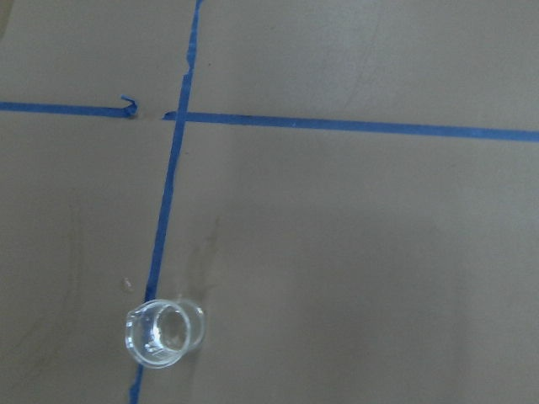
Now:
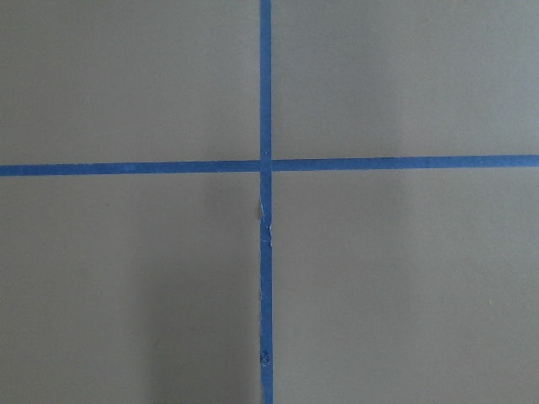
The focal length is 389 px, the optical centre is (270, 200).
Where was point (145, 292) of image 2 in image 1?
[492, 253]
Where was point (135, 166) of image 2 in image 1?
[478, 132]
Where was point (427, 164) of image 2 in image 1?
out of view
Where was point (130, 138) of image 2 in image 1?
[472, 107]
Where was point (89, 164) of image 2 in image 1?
[431, 127]
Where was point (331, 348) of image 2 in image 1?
out of view
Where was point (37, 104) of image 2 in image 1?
[378, 70]
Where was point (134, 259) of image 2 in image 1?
[480, 220]
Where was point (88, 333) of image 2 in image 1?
[433, 288]
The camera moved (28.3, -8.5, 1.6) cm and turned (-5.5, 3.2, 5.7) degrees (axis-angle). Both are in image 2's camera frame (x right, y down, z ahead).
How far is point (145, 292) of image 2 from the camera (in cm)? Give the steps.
Match in image 1: (492, 253)
Lens distortion: small
Without the rotation = (492, 253) rotated by (5.5, -3.2, -5.7) degrees = (465, 194)
Parallax in x = 465 - 145 = 320 px
Pixels from centre = 465 - 270 = 195 px
Depth = (focal length * move right - pixels from centre * move ahead) / parallax = (389 * 28.3 - 195 * 1.6) / 320 = (11008.7 - 312) / 320 = 10696.7 / 320 = 33.4 cm
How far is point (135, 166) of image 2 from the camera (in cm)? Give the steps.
Match in image 1: (478, 132)
Lens distortion: small
Without the rotation = (478, 132) rotated by (5.5, -3.2, -5.7) degrees = (446, 76)
Parallax in x = 446 - 135 = 311 px
Pixels from centre = 446 - 270 = 176 px
Depth = (focal length * move right - pixels from centre * move ahead) / parallax = (389 * 28.3 - 176 * 1.6) / 311 = (11008.7 - 281.6) / 311 = 10727.1 / 311 = 34.5 cm
